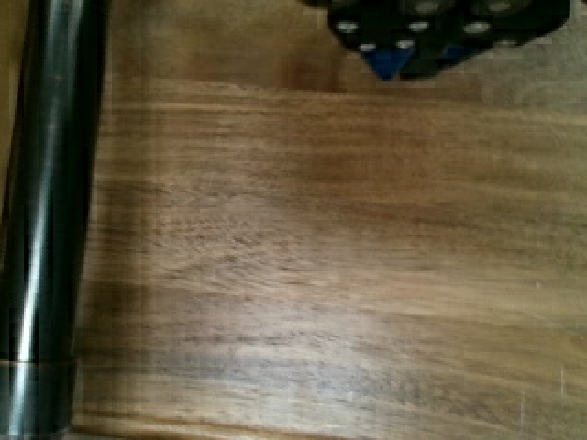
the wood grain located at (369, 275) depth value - 9 in
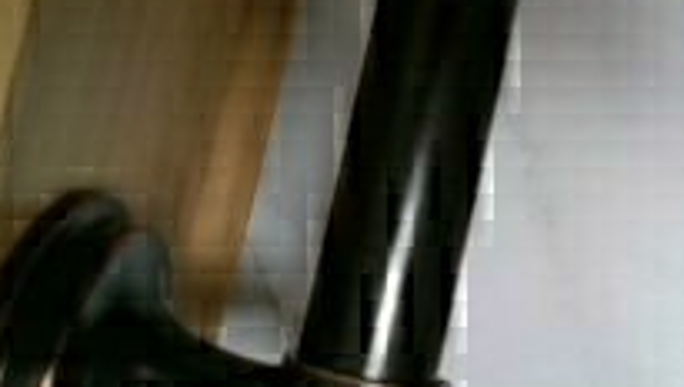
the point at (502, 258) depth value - 9 in
